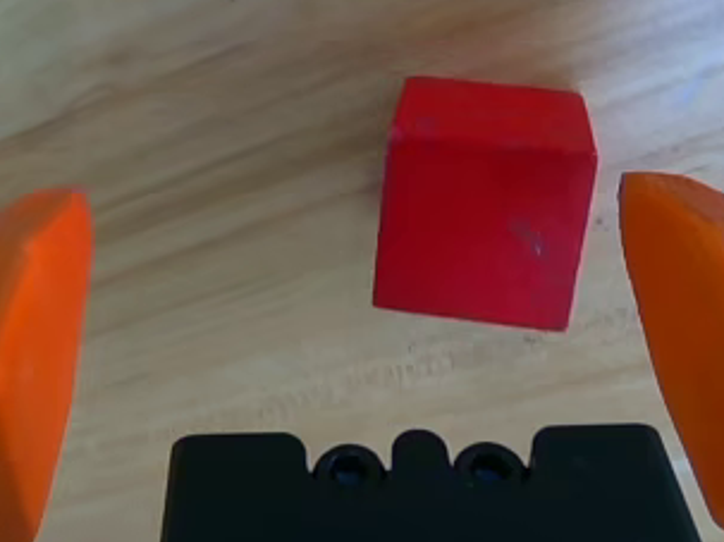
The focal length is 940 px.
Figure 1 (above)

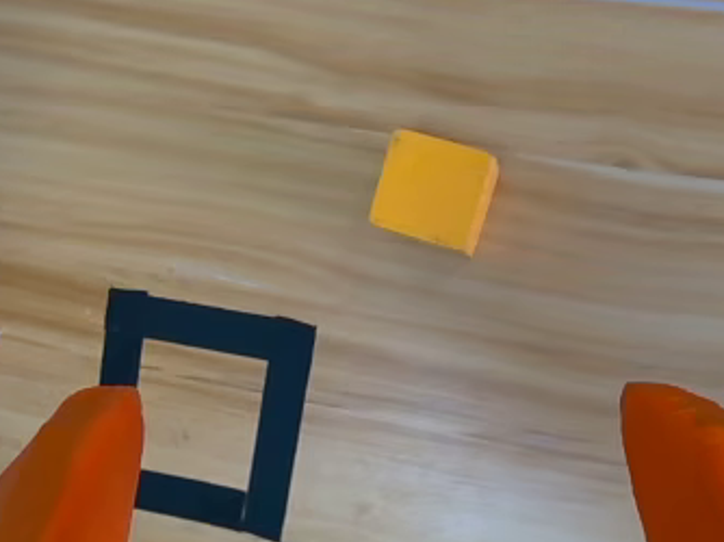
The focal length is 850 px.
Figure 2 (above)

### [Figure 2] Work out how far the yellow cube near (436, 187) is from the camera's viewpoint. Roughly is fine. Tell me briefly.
It's 0.33 meters away.

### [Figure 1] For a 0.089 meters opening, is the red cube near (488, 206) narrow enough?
Yes.

